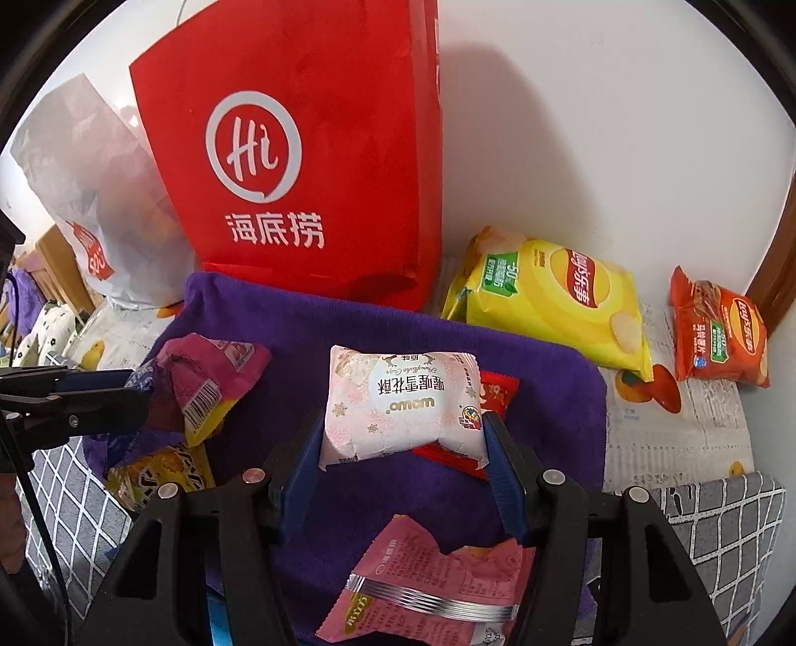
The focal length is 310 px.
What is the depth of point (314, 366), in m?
0.222
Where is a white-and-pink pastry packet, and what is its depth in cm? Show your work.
Pixel: (398, 392)
Edge pixels: (326, 408), (480, 405)
Size in the image = √((480 − 326)² + (408 − 405)²) = 154 px
Actual size ≈ 5.7 cm
Distance = focal length × actual size / size in the image = 310 × 5.7 / 154 = 11.5 cm
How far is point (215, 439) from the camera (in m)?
0.182
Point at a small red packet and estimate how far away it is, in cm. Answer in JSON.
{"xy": [500, 392], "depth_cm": 18.7}
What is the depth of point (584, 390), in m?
0.172
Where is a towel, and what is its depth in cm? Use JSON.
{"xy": [547, 407], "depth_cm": 18.0}
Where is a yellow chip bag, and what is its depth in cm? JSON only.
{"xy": [562, 293], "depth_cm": 21.4}
